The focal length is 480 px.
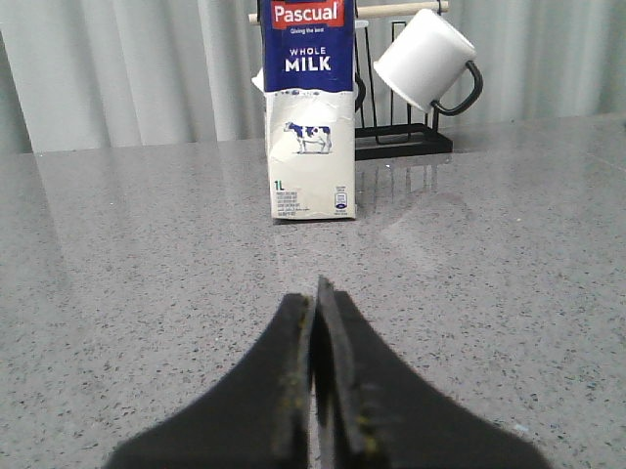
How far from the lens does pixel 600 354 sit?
0.239 meters

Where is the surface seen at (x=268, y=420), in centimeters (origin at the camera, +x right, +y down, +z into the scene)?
(-0.6, 2.7, 6.4)

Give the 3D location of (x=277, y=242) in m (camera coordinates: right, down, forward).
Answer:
(-0.030, 0.024, 0.388)

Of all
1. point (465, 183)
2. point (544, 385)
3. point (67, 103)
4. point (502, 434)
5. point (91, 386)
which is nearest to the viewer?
point (502, 434)

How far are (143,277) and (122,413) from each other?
13.7 centimetres

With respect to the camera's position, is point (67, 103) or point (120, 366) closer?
point (120, 366)

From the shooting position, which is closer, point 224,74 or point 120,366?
point 120,366

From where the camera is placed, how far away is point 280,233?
40.6 cm

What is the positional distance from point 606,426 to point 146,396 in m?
0.204

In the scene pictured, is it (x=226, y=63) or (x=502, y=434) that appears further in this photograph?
(x=226, y=63)

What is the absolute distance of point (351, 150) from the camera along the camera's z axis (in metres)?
0.397

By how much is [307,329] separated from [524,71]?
2.560 ft

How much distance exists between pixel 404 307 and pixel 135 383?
154mm

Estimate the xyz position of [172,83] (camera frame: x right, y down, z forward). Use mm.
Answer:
(-215, -197, 734)

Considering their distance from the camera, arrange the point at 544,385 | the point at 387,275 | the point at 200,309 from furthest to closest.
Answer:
1. the point at 387,275
2. the point at 200,309
3. the point at 544,385

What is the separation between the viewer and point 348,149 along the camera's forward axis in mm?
395

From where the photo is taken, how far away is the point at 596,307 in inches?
10.88

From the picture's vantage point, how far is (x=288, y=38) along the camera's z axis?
37.0cm

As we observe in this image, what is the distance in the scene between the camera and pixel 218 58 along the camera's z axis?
0.713 metres

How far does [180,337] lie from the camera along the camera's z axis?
0.276 metres

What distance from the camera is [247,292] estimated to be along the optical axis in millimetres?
317

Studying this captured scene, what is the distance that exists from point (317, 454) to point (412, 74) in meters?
0.448

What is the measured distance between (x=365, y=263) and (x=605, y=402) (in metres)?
0.169
